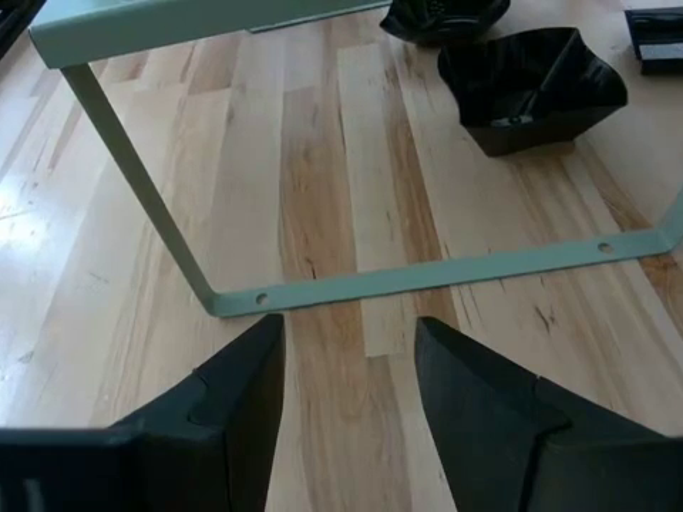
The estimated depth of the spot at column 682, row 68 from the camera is 30.5 cm.
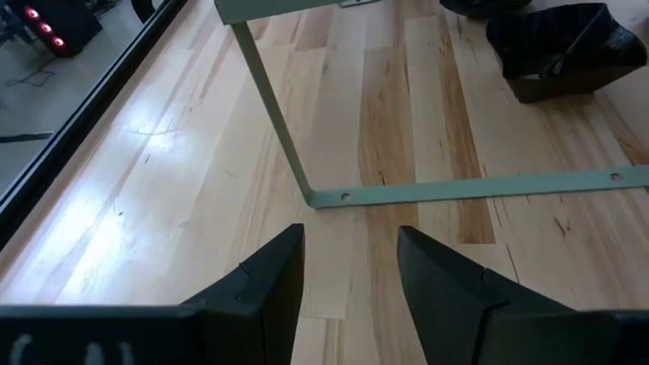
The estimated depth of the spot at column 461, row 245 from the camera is 20.5 cm.
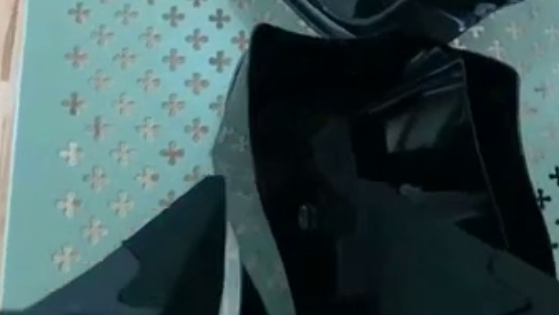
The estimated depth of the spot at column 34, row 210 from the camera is 16.4 cm.
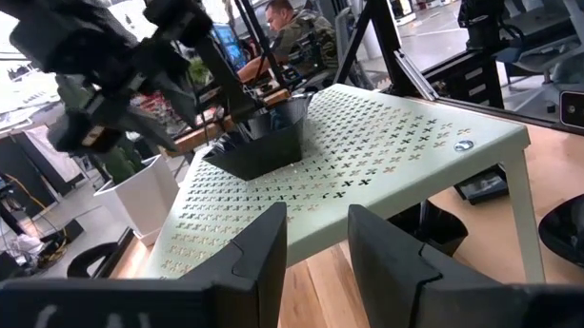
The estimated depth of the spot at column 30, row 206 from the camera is 356.1 cm.
